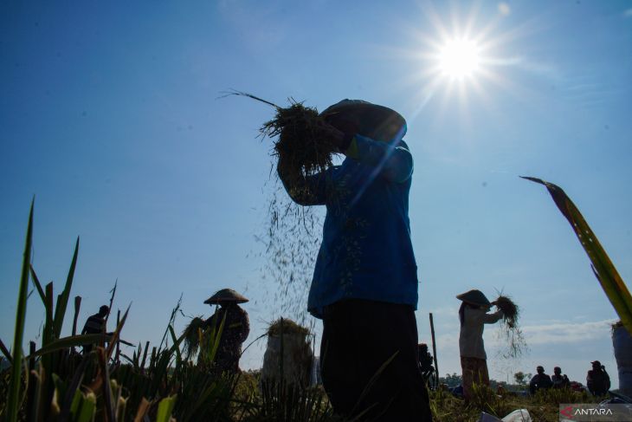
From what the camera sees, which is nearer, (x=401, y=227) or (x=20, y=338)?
(x=20, y=338)

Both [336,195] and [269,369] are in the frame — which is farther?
[269,369]

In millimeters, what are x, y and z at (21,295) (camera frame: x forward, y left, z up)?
(523, 346, -99)

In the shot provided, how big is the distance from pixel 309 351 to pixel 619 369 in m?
5.71

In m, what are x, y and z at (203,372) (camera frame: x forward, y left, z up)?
(1.60, 0.40, -0.58)

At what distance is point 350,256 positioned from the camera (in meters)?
2.42

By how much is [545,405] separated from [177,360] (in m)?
5.74

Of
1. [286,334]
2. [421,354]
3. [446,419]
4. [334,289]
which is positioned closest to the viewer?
[334,289]

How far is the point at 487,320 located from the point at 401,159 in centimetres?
562

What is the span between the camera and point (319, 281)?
8.42ft

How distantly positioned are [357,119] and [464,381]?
17.6 ft

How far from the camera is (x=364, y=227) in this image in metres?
2.46

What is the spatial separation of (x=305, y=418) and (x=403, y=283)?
94cm

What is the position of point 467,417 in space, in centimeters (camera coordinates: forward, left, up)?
(434, -148, -201)

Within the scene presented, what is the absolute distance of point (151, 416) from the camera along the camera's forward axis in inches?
39.8

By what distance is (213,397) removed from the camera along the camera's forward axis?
4.60 ft

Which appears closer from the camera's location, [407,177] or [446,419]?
[407,177]

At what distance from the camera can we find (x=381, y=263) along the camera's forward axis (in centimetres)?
236

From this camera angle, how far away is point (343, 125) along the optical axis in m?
2.84

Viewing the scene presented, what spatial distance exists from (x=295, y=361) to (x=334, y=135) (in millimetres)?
1277

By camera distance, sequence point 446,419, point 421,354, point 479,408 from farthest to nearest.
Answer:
point 421,354, point 479,408, point 446,419

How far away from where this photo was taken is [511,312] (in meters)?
8.45

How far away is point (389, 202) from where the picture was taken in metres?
2.55
